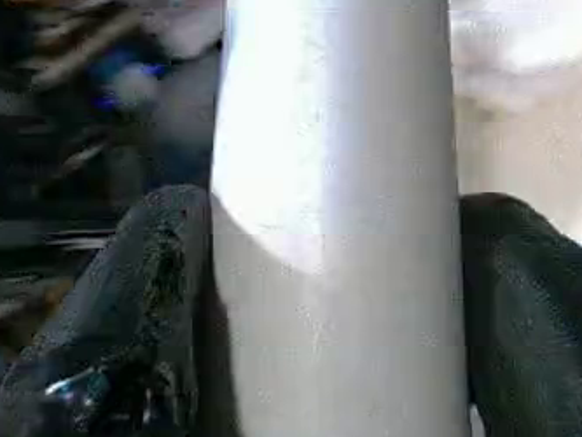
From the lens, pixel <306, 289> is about 0.09 m away.
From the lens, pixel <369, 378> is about 0.09 m away.
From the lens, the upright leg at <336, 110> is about 0.09 m away.
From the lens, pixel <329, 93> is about 0.10 m away.
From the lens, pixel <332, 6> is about 0.10 m away.
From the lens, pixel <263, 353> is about 0.09 m away.
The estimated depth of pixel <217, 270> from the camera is 0.09 m.
